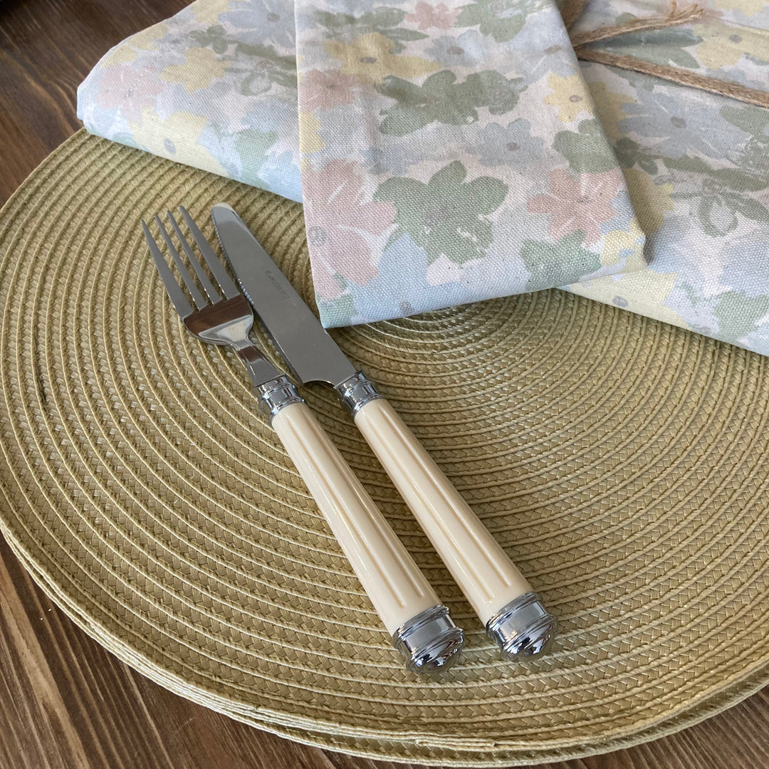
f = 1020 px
viewer distance to the chrome end cap on handle @ x=522, y=628 (centimeters): 32.2
sensor-to-surface at x=621, y=535 distance (centimeters): 36.3
the fork @ x=315, y=456 camera distance (centimeters): 35.8
Euclidean the cream colored handle @ x=355, y=520–the knife @ x=393, y=449 (centimeters): 3.2
farther of the surface at x=648, y=194 and the cream colored handle @ x=355, y=520: surface at x=648, y=194
range the surface at x=648, y=194 to the fork @ x=315, y=456 (centimeters): 16.6
the knife @ x=393, y=449 camera depth (centimeters): 36.0
depth margin the surface at x=651, y=50 over the surface at x=686, y=482 (centimeters): 7.6
